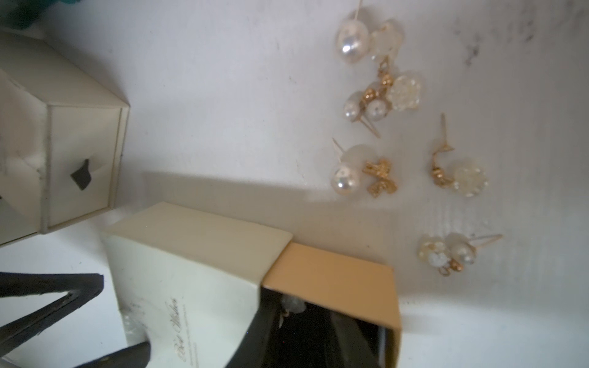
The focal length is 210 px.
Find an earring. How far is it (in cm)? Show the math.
Location: (446, 254)
Edge pixels: (460, 234), (460, 271)
Apparent size = 271 − 234 = 37 px
Real size ≈ 1.6 cm
Depth = focal length × real size / apparent size = 210 × 1.6 / 37 = 9.1 cm
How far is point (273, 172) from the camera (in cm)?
10.4
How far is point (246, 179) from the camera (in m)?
0.109
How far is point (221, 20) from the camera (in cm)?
9.2
